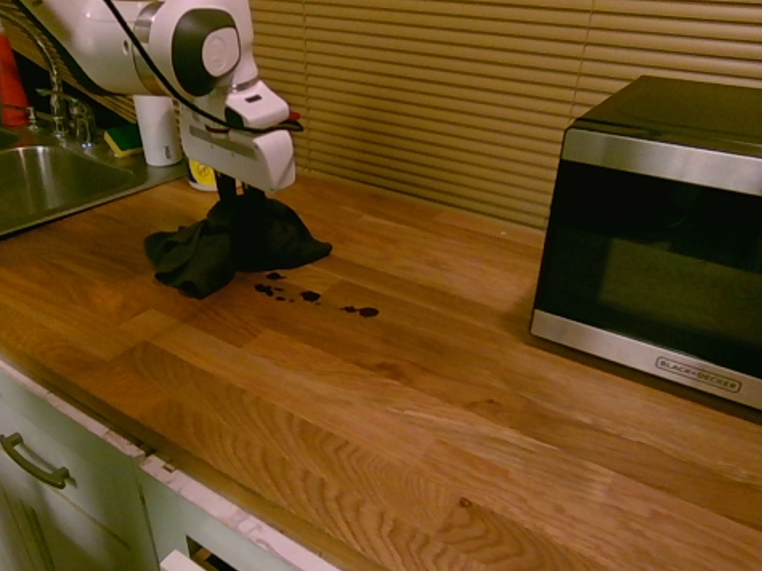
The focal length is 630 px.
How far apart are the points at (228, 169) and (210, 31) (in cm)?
20.8
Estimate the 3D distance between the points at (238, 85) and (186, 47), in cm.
11.6
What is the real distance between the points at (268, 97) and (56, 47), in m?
0.23
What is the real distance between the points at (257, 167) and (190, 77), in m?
0.15
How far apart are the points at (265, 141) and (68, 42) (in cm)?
22.3
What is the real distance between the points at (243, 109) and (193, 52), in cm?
10.7
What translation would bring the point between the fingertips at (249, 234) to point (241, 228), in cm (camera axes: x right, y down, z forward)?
-1.2, -1.0, 0.6
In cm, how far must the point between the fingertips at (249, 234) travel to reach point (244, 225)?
1.8
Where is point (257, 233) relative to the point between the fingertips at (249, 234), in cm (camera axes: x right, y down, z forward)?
1.4, 0.1, -2.5
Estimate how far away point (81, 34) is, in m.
0.64
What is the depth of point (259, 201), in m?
0.83
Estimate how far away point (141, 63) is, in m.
0.63
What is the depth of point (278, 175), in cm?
75.0
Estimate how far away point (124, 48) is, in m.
0.63
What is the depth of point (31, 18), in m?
0.61
